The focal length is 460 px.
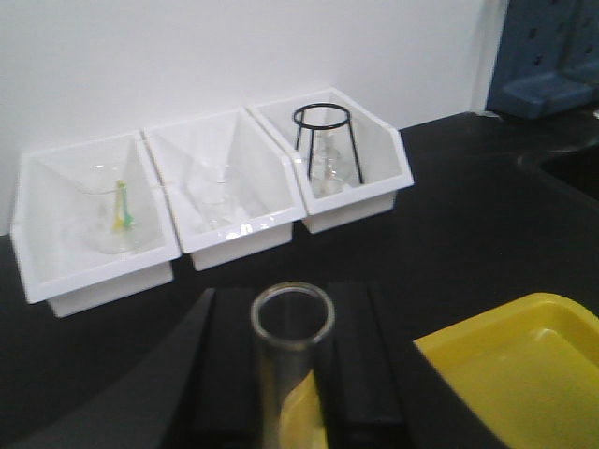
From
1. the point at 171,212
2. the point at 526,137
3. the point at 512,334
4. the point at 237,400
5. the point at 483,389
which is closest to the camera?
the point at 237,400

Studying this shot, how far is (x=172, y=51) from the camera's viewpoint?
0.63 m

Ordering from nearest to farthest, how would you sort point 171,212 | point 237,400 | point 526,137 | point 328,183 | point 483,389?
1. point 237,400
2. point 483,389
3. point 171,212
4. point 328,183
5. point 526,137

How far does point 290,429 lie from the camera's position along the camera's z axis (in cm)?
9.6

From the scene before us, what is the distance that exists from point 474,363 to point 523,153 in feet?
1.48

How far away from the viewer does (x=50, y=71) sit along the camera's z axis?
58.1cm

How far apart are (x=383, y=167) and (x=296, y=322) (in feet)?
1.89

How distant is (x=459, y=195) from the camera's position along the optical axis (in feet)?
2.24

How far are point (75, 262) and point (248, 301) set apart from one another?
56.2 centimetres

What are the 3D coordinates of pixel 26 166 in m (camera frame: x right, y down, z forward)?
(-0.332, -0.048, 0.592)

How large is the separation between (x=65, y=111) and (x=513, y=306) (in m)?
0.58

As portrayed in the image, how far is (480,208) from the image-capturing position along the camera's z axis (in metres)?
0.66

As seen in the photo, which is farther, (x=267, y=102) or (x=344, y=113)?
(x=267, y=102)

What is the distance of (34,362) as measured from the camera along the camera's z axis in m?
0.48

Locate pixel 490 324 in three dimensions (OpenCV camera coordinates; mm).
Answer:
(196, 115, 450)

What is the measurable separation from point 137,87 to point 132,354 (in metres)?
0.35

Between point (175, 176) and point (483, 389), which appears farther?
point (175, 176)

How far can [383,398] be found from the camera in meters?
0.08

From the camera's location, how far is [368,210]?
2.095ft

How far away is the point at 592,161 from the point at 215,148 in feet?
1.96

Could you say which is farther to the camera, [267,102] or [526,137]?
[526,137]

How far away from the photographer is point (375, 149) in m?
0.66

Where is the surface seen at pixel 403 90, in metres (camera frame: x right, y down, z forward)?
(0.206, -0.204, 0.824)
